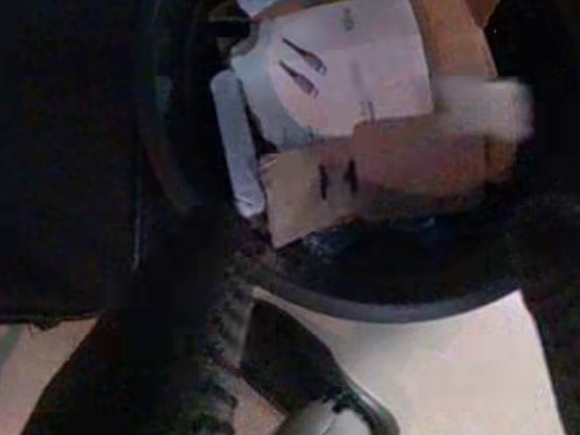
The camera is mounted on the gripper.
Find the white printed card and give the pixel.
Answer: (353, 59)
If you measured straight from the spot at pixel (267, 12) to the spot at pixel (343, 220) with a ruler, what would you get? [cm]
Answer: 13.8 cm
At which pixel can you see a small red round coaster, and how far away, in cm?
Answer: The camera can't see the small red round coaster from here.
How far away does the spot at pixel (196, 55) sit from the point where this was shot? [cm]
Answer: 38.7 cm
